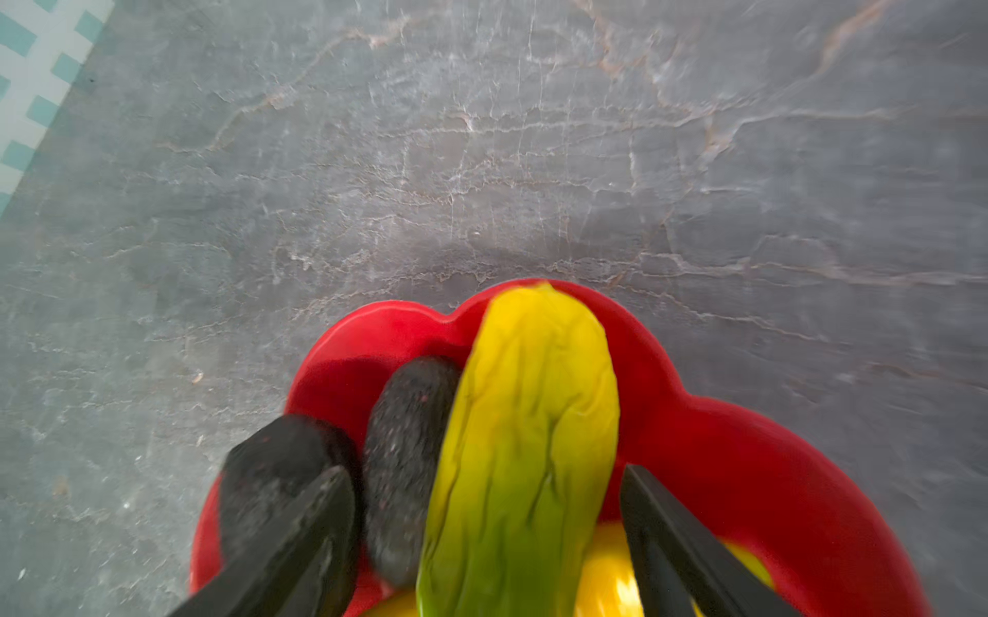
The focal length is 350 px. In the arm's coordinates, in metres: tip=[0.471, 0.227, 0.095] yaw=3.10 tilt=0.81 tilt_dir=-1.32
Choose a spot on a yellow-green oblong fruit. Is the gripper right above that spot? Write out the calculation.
Yellow-green oblong fruit: at (526, 459)
Where the gripper would land: (484, 490)
Offset right in the picture ≈ 0.012 m
Offset up in the picture ≈ 0.008 m
Picture right, in the arm's axes = (cos(yaw), sin(yaw)) = (cos(3.10), sin(3.10)) = (-0.999, 0.042)
Picture up, in the arm's axes = (-sin(yaw), cos(yaw)) = (-0.042, -0.999)
Move = offset right * picture right + offset up * picture up = 0.012 * (-0.999, 0.042) + 0.008 * (-0.042, -0.999) = (-0.012, -0.007) m
Goal = tip + move = (0.471, 0.227) + (-0.012, -0.007) = (0.459, 0.220) m
Distance to move = sqrt((-0.012)^2 + (-0.007)^2) = 0.014 m
Lined up (within 0.02 m)? 0.014 < 0.02, so yes
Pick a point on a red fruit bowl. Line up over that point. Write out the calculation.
Red fruit bowl: at (763, 489)
Where the gripper would land: (484, 490)
Offset right in the picture ≈ 0.077 m
Offset up in the picture ≈ -0.001 m
Picture right, in the arm's axes = (cos(yaw), sin(yaw)) = (cos(3.10), sin(3.10)) = (-0.999, 0.042)
Picture up, in the arm's axes = (-sin(yaw), cos(yaw)) = (-0.042, -0.999)
Move = offset right * picture right + offset up * picture up = 0.077 * (-0.999, 0.042) + (-0.001) * (-0.042, -0.999) = (-0.077, 0.004) m
Goal = tip + move = (0.471, 0.227) + (-0.077, 0.004) = (0.394, 0.231) m
Distance to move = sqrt((-0.077)^2 + 0.004^2) = 0.077 m
Lined up to begin with (within 0.02 m)? 0.077 >= 0.02, so no
